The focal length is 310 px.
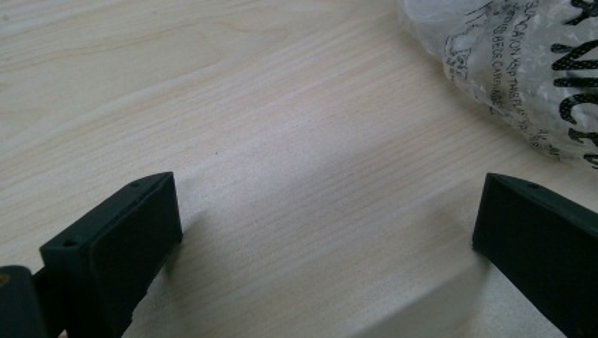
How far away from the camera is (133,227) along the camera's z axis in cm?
6.7

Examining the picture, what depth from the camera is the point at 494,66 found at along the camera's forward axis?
96 mm

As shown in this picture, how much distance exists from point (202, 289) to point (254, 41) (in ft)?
0.34

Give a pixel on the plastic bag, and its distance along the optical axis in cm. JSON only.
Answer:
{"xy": [522, 64], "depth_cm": 8.9}

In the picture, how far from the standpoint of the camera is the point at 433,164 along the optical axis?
108mm

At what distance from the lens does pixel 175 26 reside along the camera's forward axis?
5.62 inches

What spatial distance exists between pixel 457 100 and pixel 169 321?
0.13 meters

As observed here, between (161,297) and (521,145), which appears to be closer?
(161,297)

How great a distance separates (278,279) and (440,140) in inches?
2.99

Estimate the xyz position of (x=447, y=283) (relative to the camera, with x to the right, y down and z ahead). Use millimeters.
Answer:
(44, 34, 90)

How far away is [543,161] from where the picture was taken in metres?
0.11

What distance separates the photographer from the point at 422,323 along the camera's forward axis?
8.6cm

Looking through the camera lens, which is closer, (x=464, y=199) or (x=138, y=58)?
(x=464, y=199)

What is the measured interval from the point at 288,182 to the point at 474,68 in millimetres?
73

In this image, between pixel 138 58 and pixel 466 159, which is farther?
pixel 138 58

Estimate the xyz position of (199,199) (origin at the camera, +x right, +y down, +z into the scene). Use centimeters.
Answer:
(-3.4, 1.0, 10.4)

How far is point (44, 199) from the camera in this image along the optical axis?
10.5 centimetres

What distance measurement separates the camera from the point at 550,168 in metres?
0.11
